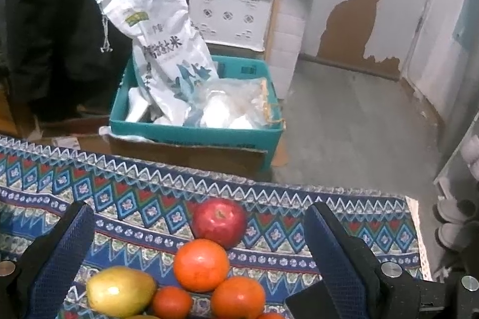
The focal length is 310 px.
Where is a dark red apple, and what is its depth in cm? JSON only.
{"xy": [220, 221], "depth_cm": 36.6}
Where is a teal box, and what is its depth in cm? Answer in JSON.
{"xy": [231, 68], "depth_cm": 79.3}
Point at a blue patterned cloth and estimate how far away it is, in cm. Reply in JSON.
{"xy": [126, 205], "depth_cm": 42.7}
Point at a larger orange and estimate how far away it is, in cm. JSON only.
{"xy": [201, 265], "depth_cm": 32.4}
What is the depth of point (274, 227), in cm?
42.1
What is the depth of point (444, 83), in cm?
126.3
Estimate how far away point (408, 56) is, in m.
1.515
